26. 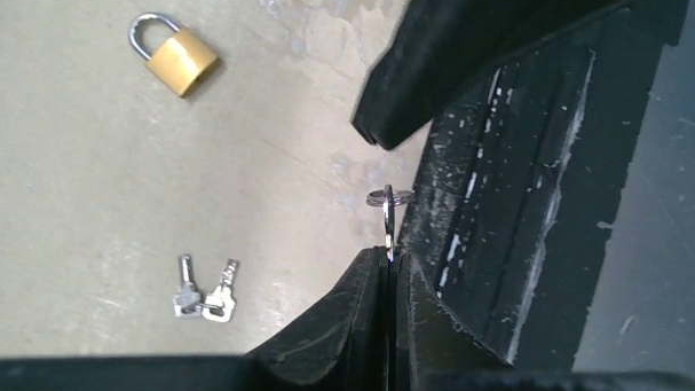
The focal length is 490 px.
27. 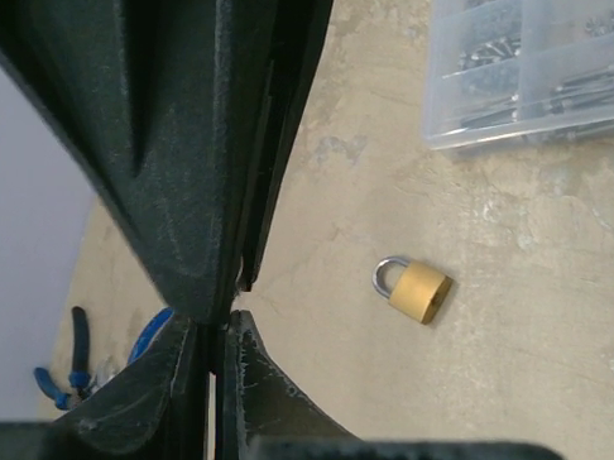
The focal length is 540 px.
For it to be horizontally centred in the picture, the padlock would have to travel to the left.
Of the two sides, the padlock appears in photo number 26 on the left.
